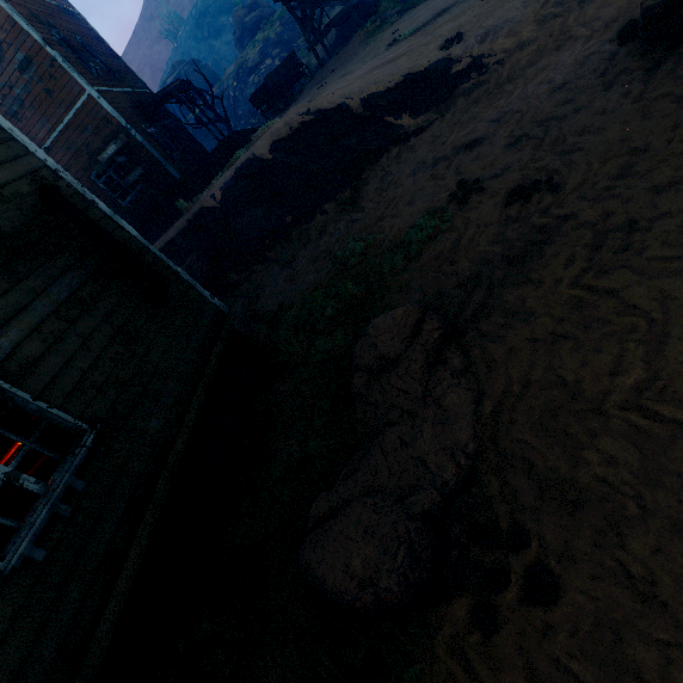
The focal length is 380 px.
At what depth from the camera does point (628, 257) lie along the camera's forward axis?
3.40m

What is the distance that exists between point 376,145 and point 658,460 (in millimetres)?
10015

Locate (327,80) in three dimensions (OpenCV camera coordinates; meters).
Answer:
(-0.59, -11.88, 18.03)

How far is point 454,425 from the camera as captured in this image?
3.35 m

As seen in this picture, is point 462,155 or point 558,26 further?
point 558,26

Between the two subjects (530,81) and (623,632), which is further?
(530,81)

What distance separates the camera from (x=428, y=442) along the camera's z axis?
10.9ft

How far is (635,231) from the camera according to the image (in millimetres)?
3529

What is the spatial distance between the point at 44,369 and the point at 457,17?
14.3 m

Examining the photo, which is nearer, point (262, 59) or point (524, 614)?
point (524, 614)

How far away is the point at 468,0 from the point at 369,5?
13601 mm

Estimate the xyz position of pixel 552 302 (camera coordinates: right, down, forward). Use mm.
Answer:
(2017, -362, 3611)

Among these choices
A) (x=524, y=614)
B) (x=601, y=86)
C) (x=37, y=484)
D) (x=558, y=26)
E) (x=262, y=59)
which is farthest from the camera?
(x=262, y=59)

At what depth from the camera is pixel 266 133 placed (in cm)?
1244

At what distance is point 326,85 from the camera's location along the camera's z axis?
54.9 ft

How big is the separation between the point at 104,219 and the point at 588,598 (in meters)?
7.04

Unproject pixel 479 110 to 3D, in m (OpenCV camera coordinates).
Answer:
(2.96, -4.91, 8.31)

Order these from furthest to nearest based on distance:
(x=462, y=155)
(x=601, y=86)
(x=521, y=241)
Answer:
(x=462, y=155) > (x=601, y=86) > (x=521, y=241)

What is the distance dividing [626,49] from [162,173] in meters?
16.4

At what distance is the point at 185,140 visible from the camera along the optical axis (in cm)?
2142

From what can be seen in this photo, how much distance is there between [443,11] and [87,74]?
537 inches

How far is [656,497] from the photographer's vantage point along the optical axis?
217cm

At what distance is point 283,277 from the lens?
983cm
